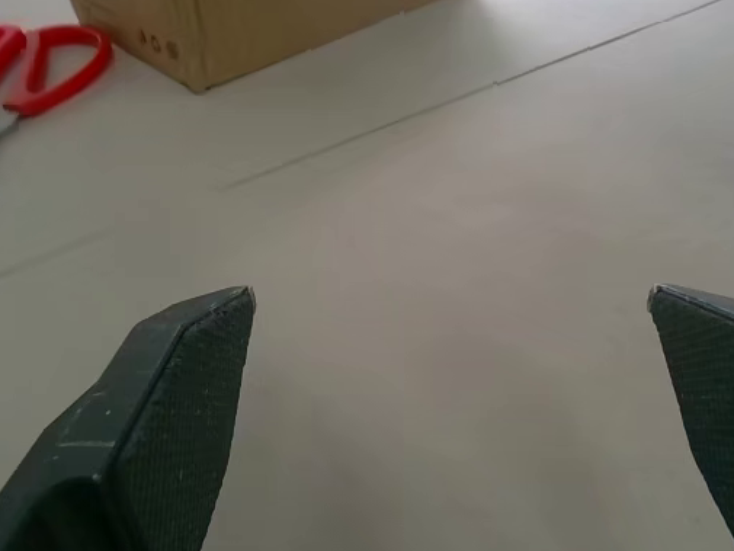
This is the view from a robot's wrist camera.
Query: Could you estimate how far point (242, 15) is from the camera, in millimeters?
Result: The camera is 275 mm from point (242, 15).
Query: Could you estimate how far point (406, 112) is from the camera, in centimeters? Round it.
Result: About 26 cm from the camera.
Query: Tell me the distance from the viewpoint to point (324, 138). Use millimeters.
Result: Estimated at 248 mm.
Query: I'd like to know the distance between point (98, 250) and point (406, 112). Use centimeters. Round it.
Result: Somewhere around 14 cm.
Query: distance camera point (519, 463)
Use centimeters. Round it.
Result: Approximately 13 cm.
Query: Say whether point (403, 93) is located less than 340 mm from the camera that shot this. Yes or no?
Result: Yes.
